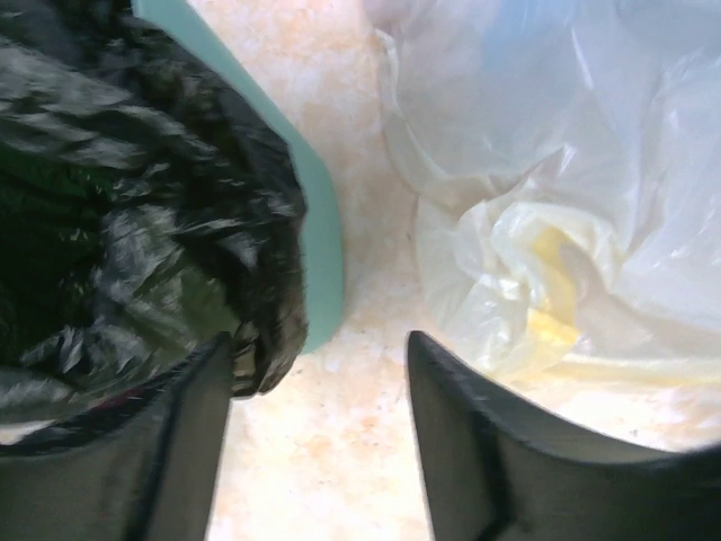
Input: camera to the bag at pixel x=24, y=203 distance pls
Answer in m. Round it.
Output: 0.29m.
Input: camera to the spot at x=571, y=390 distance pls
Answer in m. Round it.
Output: 0.35m.
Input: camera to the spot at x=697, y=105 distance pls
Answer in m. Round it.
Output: 0.24m.
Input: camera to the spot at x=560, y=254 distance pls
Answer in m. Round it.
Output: 0.28m.
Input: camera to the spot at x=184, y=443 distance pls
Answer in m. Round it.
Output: 0.09m.
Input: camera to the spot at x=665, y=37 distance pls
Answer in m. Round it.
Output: 0.24m.
